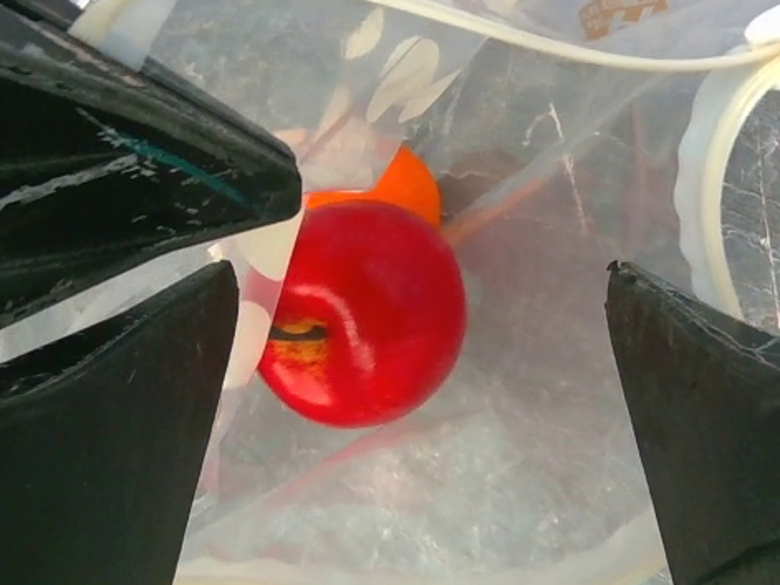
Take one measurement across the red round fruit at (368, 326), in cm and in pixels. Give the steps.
True span ≈ 7.5 cm
Edges: (340, 424), (402, 209)
Span in the image = √((402 − 340)² + (424 − 209)²) = 224 px
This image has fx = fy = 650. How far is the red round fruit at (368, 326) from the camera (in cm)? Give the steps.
Distance = focal length × true span / span in the image = 650 × 7.5 / 224 = 21.8 cm
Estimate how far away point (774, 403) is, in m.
0.078
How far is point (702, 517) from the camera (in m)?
0.099
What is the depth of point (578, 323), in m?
0.294
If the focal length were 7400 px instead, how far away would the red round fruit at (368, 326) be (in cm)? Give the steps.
Distance = focal length × true span / span in the image = 7400 × 7.5 / 224 = 247.8 cm
